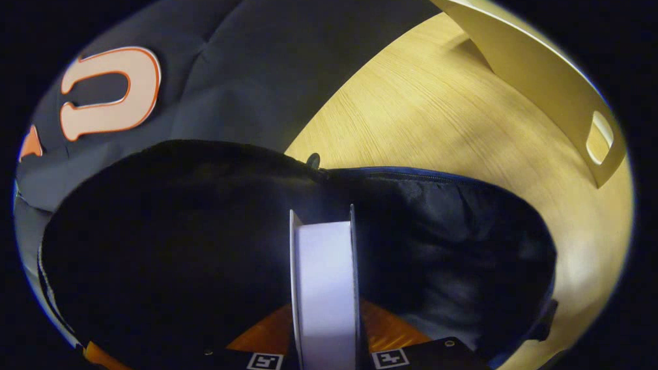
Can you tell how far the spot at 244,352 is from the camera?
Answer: 56mm
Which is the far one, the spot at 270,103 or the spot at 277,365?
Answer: The spot at 270,103
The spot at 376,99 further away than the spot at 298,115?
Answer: No
